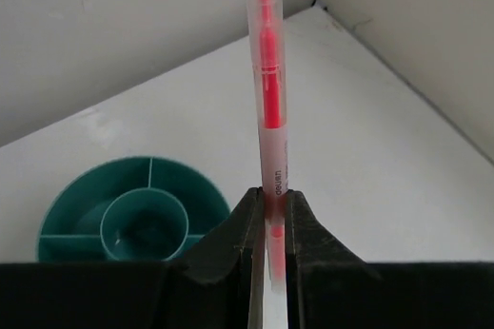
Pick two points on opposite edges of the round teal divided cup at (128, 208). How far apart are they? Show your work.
Actual span ~ 13.7 cm
Opposite edges: (49, 210), (228, 207)
Apparent span = sqrt((228 - 49)**2 + (210 - 207)**2) = 179 px
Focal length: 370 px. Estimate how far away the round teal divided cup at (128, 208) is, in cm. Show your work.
Distance = focal length * actual span / apparent span = 370 * 13.7 / 179 = 28.3 cm
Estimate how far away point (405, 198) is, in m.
0.53
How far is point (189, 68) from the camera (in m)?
0.51
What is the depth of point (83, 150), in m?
0.41
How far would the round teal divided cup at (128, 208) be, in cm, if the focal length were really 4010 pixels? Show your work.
Distance = focal length * actual span / apparent span = 4010 * 13.7 / 179 = 306.9 cm
